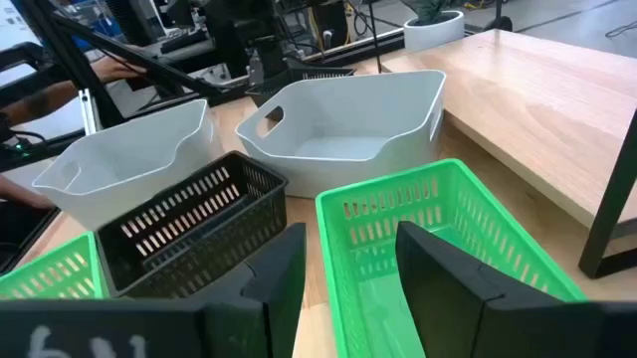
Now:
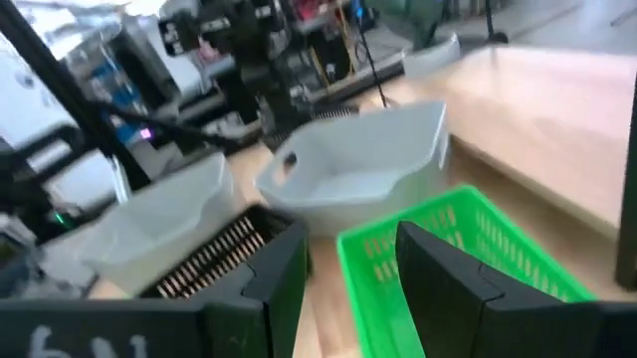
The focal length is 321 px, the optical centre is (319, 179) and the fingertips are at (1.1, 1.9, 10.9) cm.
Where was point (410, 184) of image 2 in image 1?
[398, 151]
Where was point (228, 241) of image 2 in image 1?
[202, 188]
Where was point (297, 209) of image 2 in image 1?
[278, 163]
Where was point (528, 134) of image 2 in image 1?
[521, 120]
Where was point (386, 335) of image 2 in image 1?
[355, 298]
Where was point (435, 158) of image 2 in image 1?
[427, 129]
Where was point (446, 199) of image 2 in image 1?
[431, 170]
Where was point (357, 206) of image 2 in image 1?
[341, 167]
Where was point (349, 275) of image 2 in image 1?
[326, 237]
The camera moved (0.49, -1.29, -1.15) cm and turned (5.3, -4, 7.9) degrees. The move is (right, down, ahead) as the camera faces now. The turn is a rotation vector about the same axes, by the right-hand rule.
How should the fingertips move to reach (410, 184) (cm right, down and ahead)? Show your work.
Match in image 1: (398, 151)
Lens distortion: small
Corrected for the turn = (398, 151) rotated by (-5.3, 4, -7.9) degrees = (419, 168)
Disparity in y = 168 - 184 = -16 px
Pixels from centre = 168 - 179 = -11 px
Depth = (focal length * move down - pixels from centre * move ahead) / disparity = (321 * (-1.29) - (-11) * (-1.15)) / (-16) = (-414.09 - 12.65) / (-16) = -426.74 / (-16) = 26.7 cm
Right of the camera = (x - centre x) * depth / focal length = (410 - 319) * 26.7 / 321 = 7.6 cm
Down from the camera = (y - centre y) * depth / focal length = (184 - 179) * 26.7 / 321 = 0.4 cm
From the fingertips = (right, down, depth) - fingertips = (7.6, 0.4, 26.7) - (1.1, 1.9, 10.9) = (6.5, -1.5, 15.8) cm
Between the fingers? no
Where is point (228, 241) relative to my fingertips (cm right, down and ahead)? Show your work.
Match in image 1: (202, 188)
Lens distortion: small
Corrected for the turn = (202, 188) rotated by (-5.3, 4, -7.9) degrees = (230, 232)
Disparity in y = 232 - 241 = -9 px, too small to triangulate
Depth: about 34.4 cm
Right of the camera = (x - centre x) * depth / focal length = (228 - 319) * 34.4 / 321 = -9.8 cm
Down from the camera = (y - centre y) * depth / focal length = (241 - 179) * 34.4 / 321 = 6.6 cm
From the fingertips = (right, down, depth) - fingertips = (-9.8, 6.6, 34.4) - (1.1, 1.9, 10.9) = (-10.9, 4.7, 23.5) cm
Between the fingers? no
